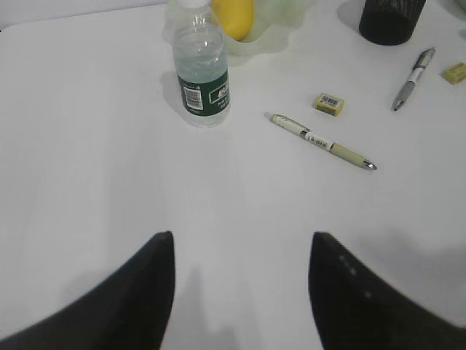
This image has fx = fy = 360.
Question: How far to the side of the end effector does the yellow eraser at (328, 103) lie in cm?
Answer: right: 11.5 cm

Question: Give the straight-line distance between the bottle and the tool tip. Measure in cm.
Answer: about 29.1 cm

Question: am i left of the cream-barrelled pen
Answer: yep

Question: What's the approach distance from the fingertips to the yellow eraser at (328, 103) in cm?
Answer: about 35.3 cm

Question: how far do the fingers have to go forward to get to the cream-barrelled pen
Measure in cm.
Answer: about 29.9 cm

